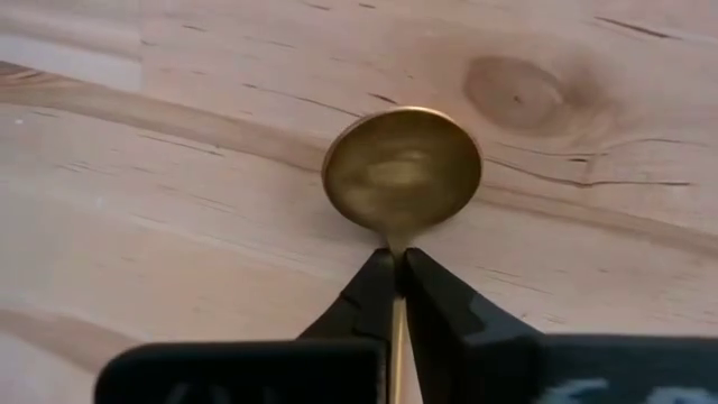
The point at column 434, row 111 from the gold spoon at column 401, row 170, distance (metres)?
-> 0.016 metres
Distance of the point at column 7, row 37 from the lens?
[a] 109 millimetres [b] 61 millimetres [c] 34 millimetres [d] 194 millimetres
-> a
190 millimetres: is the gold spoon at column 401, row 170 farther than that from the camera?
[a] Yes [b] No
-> b
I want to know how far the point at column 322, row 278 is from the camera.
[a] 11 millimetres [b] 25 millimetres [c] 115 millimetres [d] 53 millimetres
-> c
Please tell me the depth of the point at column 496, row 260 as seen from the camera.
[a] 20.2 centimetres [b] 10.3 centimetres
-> b
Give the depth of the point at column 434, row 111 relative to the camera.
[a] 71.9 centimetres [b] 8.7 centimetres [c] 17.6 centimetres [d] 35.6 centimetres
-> b
